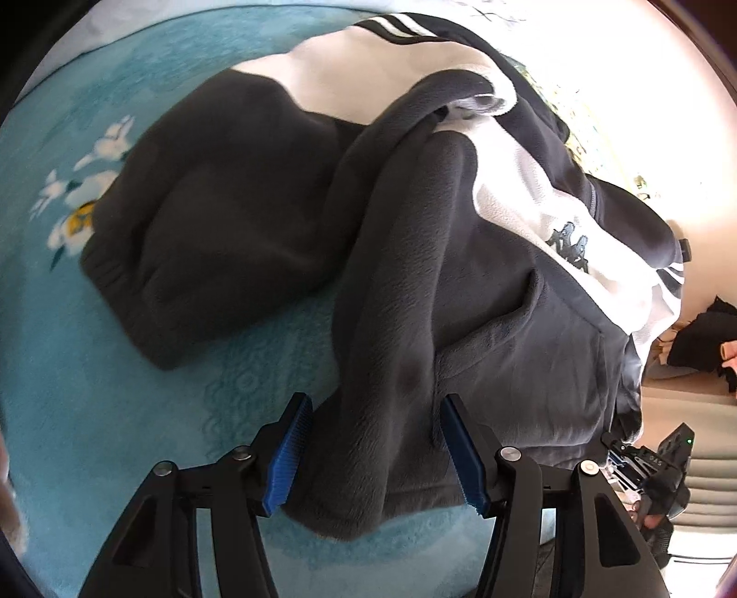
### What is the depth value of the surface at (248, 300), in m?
The depth is 0.114 meters.

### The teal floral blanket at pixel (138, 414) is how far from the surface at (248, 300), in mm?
I get 81 millimeters.

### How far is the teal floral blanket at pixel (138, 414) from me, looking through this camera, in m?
Approximately 0.096 meters.

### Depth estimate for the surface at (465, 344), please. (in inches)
Roughly 5.3 inches.

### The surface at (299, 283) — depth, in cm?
About 12.1 centimeters from the camera.

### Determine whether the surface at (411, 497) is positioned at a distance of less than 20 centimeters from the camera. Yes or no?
Yes

